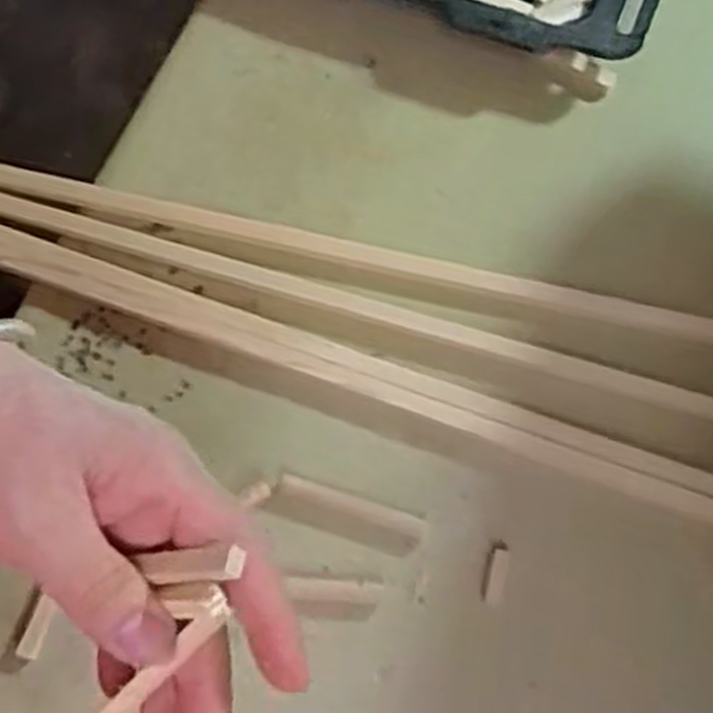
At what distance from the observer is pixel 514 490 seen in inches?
18.54

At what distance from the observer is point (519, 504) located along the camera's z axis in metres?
0.469

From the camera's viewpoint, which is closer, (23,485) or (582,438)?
(23,485)

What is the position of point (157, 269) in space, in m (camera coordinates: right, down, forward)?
(-0.110, -0.048, 0.525)

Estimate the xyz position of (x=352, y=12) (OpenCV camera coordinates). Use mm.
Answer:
(-2, -210, 565)

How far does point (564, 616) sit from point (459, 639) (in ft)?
0.172

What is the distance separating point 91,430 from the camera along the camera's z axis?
30.1cm

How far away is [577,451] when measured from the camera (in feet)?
1.551

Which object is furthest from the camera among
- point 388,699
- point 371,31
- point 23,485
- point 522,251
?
point 371,31

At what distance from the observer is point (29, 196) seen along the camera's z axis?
1.763 feet

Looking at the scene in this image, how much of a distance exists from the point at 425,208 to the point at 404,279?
0.157 ft

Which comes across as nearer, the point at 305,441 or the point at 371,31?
the point at 305,441

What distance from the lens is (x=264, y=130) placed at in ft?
1.824

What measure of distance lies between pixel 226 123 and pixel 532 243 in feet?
0.648

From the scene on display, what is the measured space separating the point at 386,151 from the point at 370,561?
23.3 centimetres

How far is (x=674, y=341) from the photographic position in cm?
48.5

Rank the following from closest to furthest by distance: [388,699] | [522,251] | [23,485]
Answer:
[23,485] < [388,699] < [522,251]

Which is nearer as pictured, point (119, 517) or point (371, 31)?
point (119, 517)

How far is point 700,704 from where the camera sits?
0.435 metres

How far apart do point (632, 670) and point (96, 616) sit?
0.869 ft

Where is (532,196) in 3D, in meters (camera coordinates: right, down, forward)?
(0.100, -0.091, 0.523)

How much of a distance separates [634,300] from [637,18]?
16.7 centimetres

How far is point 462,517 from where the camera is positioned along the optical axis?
18.45 inches
